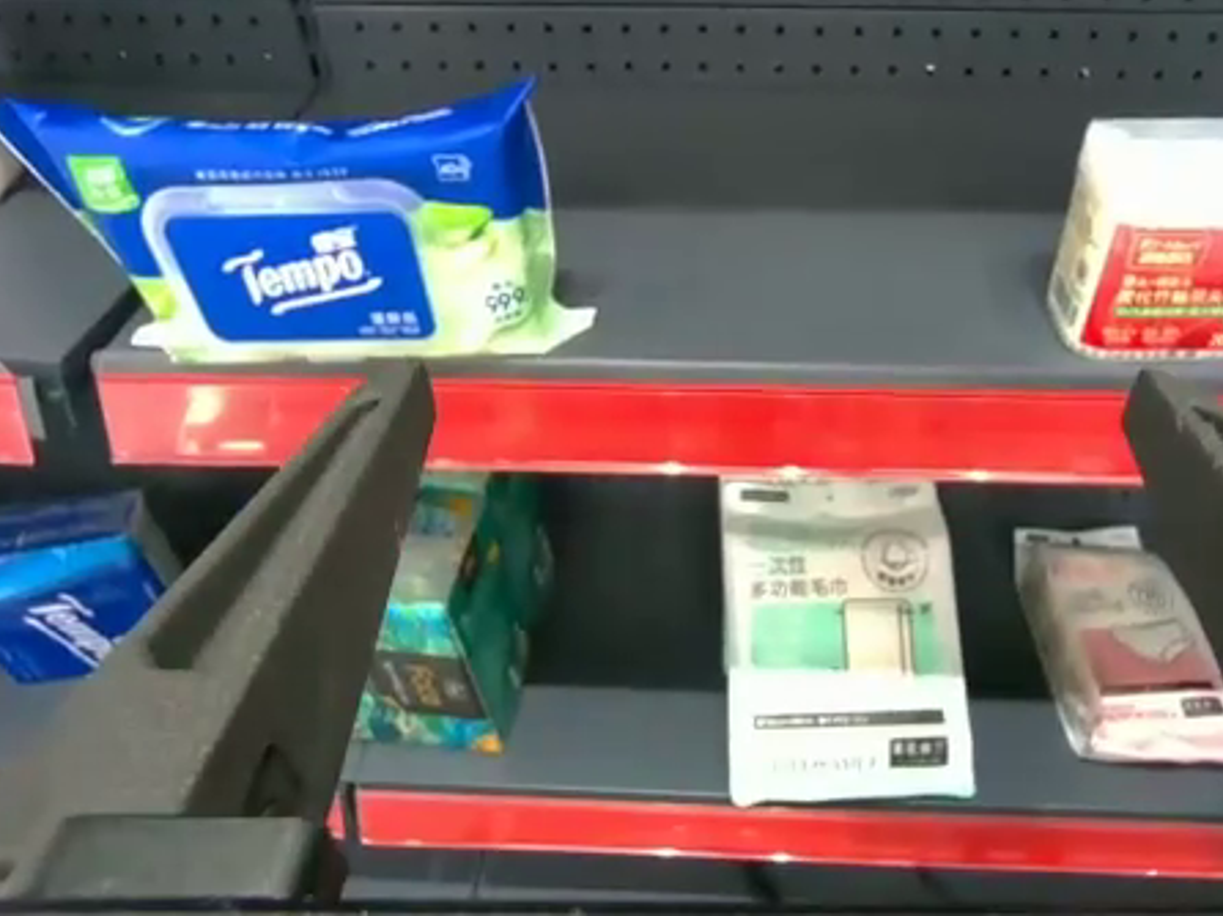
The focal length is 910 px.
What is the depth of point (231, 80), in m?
0.58
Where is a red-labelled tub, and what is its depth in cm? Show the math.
Position in the image: (1191, 231)
Endpoints: (1196, 119), (1196, 357)
Size in the image = 357 - 119 = 238 px
Physical size ≈ 9.7 cm
Depth = focal length * physical size / size in the image = 910 * 9.7 / 238 = 37.1 cm
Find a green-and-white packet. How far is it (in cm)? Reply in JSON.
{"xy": [843, 632], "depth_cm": 65.7}
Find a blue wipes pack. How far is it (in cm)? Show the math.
Position in the image: (305, 231)
Endpoints: (287, 121), (295, 354)
Size in the image = sqrt((295 - 287)^2 + (354 - 121)^2) = 233 px
Physical size ≈ 9.1 cm
Depth = focal length * physical size / size in the image = 910 * 9.1 / 233 = 35.5 cm
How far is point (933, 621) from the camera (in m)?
0.66
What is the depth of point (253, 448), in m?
0.39
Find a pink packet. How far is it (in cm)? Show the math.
Position in the image: (1131, 643)
Endpoints: (1087, 534), (1163, 760)
Size in the image = sqrt((1163 - 1087)^2 + (760 - 534)^2) = 238 px
Physical size ≈ 19.9 cm
Depth = focal length * physical size / size in the image = 910 * 19.9 / 238 = 76.1 cm
